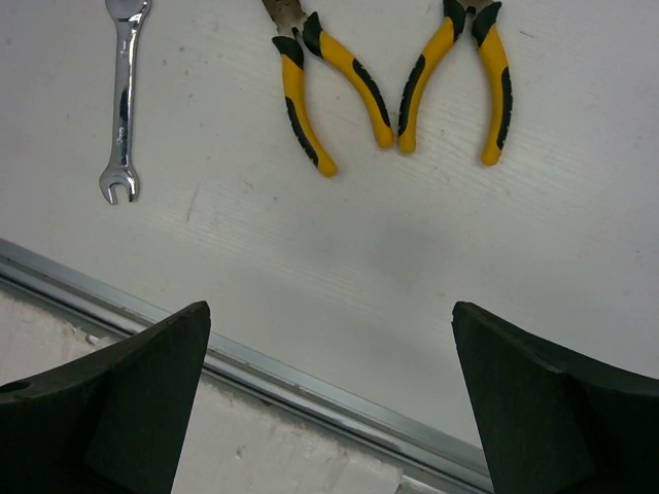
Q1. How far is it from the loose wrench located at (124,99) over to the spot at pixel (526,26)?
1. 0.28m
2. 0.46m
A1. 1.

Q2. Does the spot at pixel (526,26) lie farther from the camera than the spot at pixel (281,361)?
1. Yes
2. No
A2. 2.

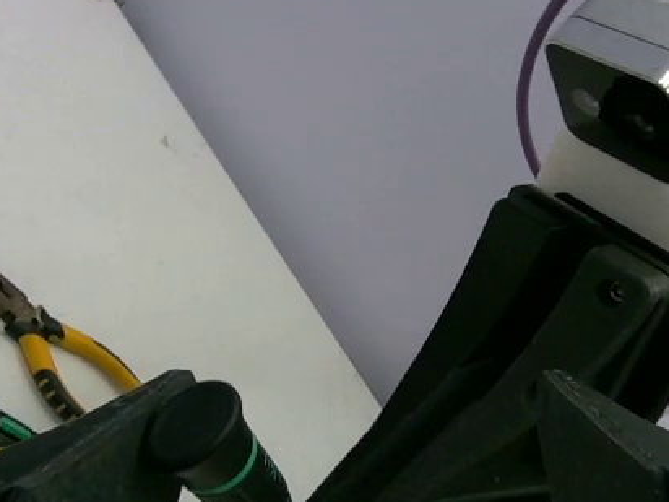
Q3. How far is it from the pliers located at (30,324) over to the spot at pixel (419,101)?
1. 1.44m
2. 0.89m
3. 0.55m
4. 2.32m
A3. 3.

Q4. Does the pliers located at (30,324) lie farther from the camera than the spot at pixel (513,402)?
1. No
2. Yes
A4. 2.

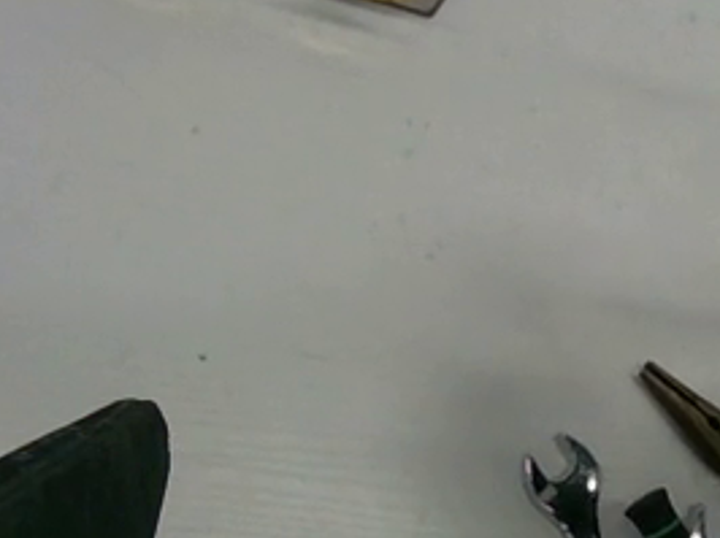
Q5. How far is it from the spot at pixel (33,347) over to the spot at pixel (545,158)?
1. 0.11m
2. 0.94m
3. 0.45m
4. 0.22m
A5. 4.

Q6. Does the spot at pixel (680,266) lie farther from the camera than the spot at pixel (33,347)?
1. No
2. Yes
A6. 2.

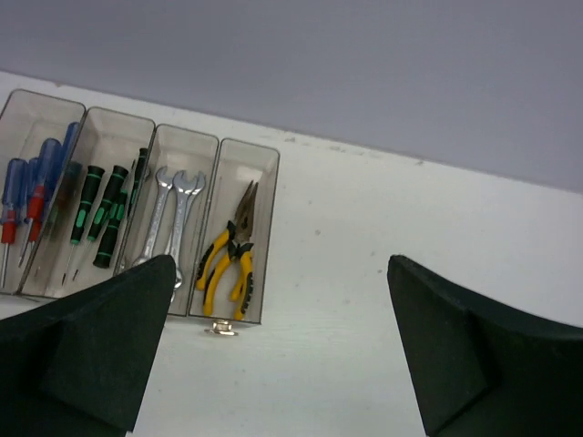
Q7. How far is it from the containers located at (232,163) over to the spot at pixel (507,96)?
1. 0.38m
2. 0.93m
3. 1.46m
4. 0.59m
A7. 1.

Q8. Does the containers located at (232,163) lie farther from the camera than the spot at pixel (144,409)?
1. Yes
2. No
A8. 1.

